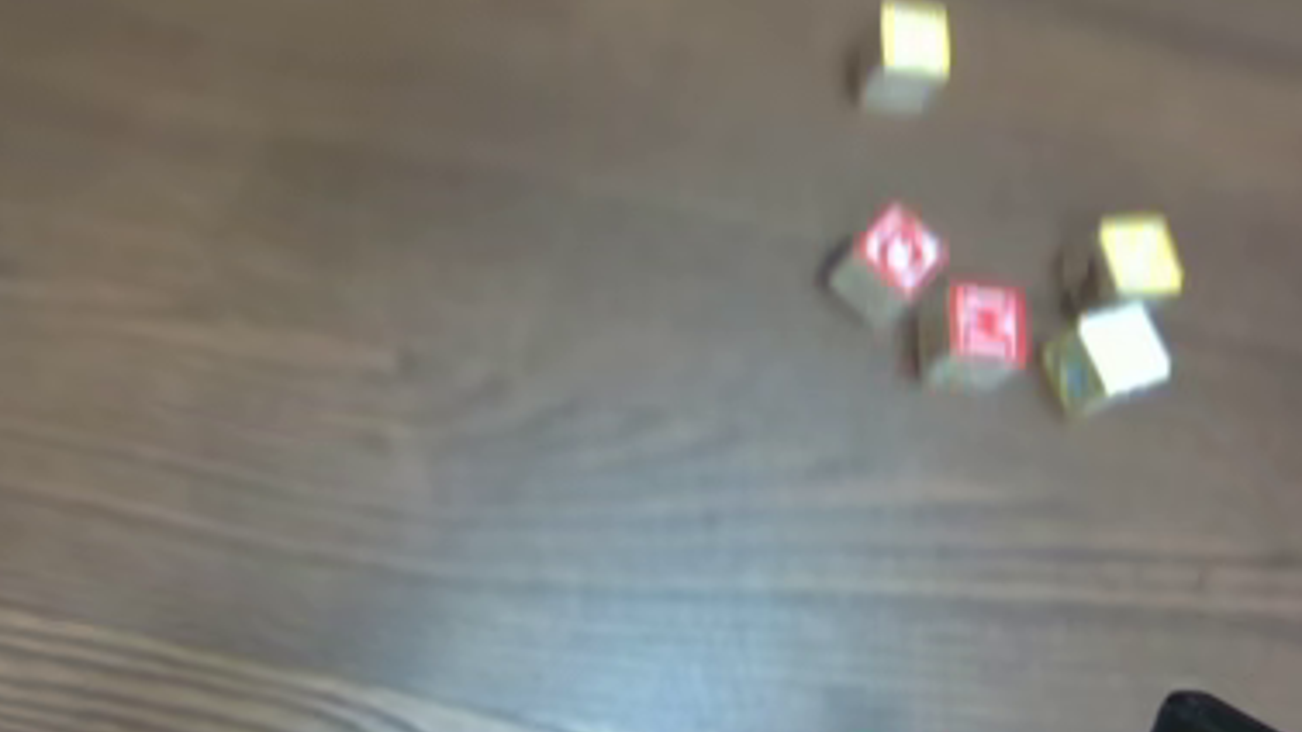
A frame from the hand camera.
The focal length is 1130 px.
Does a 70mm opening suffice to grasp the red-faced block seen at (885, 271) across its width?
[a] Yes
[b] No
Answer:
a
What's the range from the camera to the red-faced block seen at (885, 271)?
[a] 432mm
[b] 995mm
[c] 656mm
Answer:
a
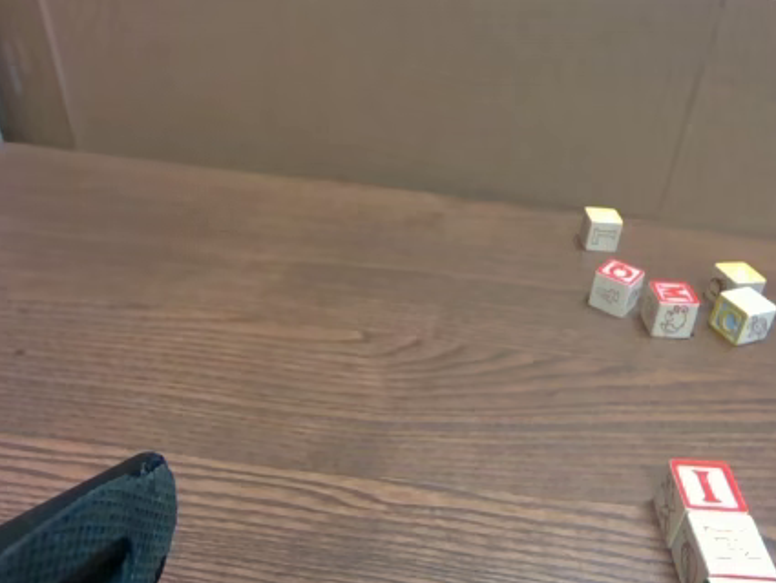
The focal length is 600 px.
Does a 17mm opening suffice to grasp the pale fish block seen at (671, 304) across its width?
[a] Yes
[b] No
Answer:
b
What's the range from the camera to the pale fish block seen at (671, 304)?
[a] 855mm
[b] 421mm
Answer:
b
